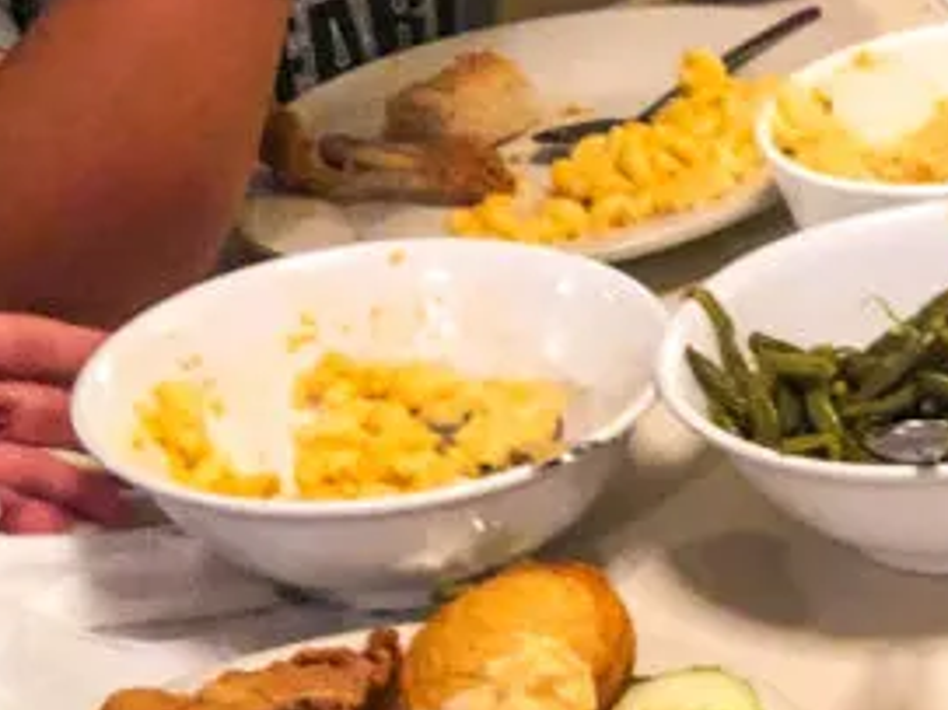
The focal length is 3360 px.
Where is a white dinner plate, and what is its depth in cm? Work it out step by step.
Pixel: (571, 85)
Edge pixels: (243, 204), (830, 36)
Span in the image = √((830 - 243)² + (204 - 36)²) = 611 px
True span ≈ 20.2 cm
Depth = focal length · true span / span in the image = 3360 · 20.2 / 611 = 111.1 cm
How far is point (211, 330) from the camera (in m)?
0.881
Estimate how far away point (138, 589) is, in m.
0.814
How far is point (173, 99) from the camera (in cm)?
95.2
